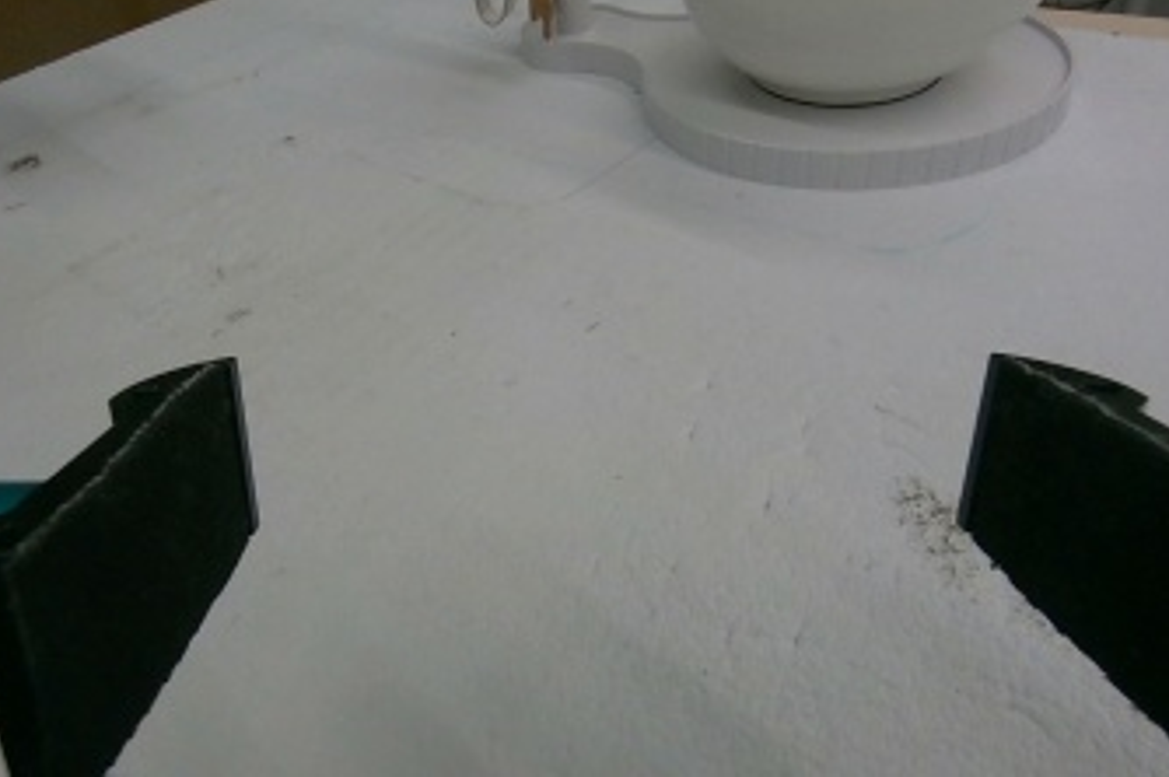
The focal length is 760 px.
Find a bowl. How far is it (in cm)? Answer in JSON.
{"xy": [848, 15], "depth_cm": 24.5}
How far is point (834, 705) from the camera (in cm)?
14.2
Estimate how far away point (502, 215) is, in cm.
29.3
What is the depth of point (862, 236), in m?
0.248
